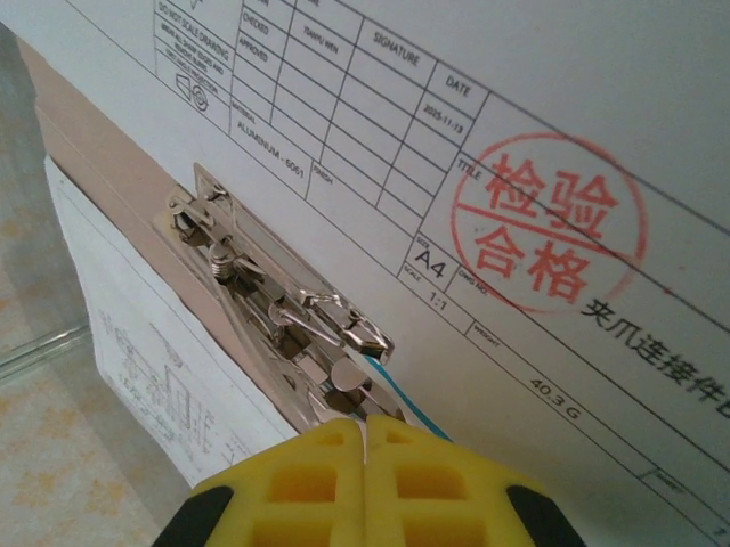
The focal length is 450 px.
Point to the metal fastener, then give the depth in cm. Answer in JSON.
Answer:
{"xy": [280, 302], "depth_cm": 11.9}

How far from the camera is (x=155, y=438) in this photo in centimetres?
34.3

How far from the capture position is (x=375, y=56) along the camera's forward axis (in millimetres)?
67

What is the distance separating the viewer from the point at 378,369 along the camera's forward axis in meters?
0.102

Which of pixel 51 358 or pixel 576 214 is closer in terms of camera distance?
pixel 576 214

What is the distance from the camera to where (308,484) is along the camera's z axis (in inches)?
2.83

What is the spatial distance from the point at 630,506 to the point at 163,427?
0.293 metres

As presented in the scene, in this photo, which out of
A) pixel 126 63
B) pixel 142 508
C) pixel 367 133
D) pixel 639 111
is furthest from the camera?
pixel 142 508

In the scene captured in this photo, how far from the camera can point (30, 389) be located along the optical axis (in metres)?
0.708

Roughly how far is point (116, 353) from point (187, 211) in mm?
208

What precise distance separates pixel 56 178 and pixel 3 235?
1.036 feet

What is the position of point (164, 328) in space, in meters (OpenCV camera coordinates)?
(-0.091, 0.026, 0.197)

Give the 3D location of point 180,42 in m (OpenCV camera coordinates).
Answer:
(-0.042, -0.051, 0.099)

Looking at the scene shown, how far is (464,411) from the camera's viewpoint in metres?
0.088

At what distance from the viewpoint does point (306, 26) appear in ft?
0.241

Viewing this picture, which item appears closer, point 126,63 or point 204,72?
point 204,72

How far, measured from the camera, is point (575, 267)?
0.198 feet

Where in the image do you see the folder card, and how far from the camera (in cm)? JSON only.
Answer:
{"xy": [102, 171], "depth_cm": 16.8}

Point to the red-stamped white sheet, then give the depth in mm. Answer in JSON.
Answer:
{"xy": [548, 217], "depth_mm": 59}

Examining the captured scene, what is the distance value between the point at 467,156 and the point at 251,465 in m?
0.057
